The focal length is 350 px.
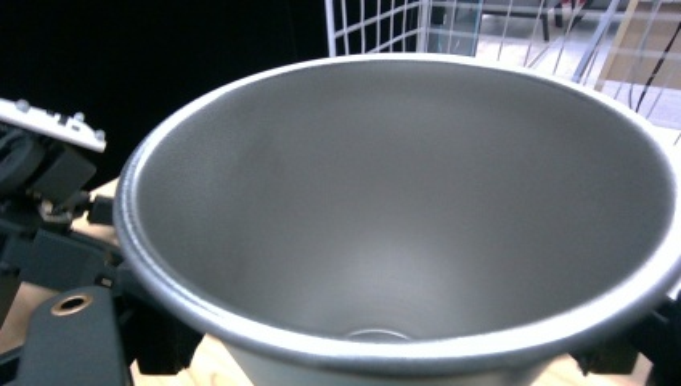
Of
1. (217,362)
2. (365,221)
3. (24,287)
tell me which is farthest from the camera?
(24,287)

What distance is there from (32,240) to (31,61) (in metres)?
0.748

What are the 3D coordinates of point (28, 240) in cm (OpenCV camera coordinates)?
(-16.0, 2.4, 17.7)

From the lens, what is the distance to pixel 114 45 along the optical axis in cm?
79.1

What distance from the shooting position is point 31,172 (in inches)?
7.11

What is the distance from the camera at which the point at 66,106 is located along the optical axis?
76.7cm

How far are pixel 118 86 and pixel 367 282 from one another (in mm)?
913

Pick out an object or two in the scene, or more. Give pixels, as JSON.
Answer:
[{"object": "steel cup", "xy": [402, 217]}]

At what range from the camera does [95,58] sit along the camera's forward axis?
30.42 inches

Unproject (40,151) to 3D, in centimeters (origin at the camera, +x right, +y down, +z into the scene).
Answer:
(-15.8, -2.1, 18.3)

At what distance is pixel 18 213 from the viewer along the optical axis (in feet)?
0.602

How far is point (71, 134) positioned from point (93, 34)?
2.439ft

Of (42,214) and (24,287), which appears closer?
(42,214)

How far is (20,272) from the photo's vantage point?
17.9 centimetres

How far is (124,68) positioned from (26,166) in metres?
0.787

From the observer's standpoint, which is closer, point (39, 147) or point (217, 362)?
point (39, 147)

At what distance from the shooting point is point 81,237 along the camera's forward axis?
0.654 feet

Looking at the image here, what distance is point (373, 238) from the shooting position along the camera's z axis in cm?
15.1
